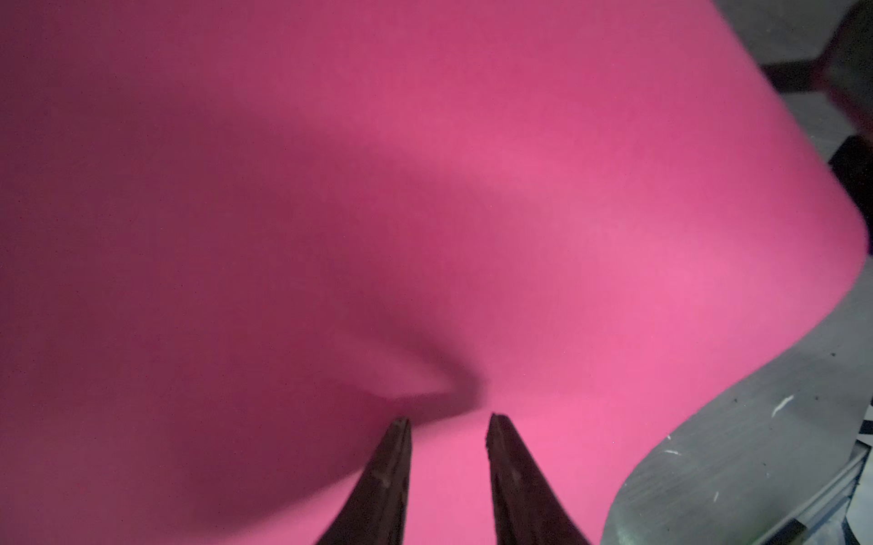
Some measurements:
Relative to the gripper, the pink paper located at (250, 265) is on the left.
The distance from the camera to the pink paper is 6.8 centimetres.
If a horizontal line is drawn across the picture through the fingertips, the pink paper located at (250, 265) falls above it.
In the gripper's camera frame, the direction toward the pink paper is up.
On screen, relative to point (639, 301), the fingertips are lower.
